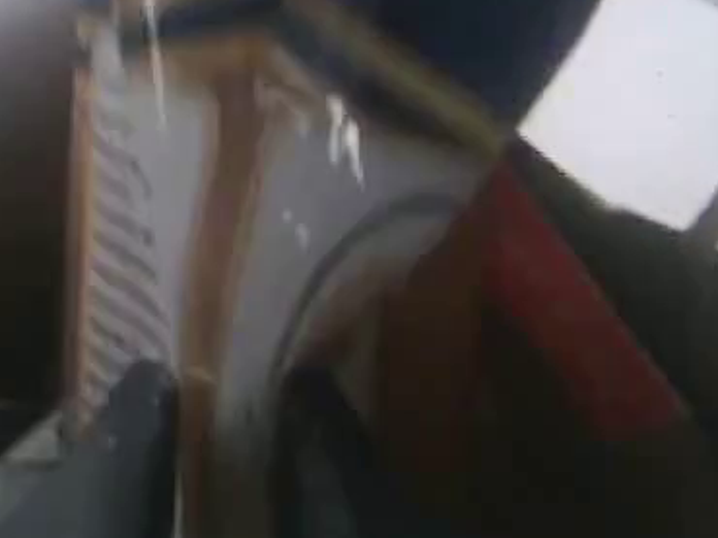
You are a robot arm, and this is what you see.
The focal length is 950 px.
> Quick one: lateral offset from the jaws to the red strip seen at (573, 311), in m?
Right by 0.048 m
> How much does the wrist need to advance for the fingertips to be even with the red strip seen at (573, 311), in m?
0.015 m
